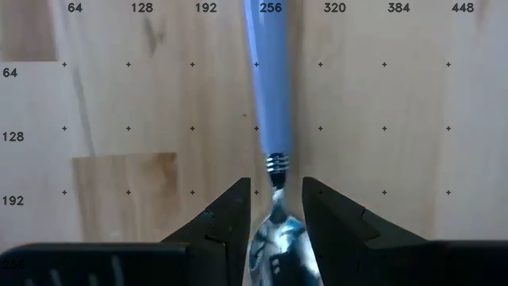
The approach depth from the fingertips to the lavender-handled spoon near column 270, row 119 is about 1.1 centimeters.
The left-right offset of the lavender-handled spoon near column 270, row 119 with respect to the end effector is 0.4 centimeters to the left.
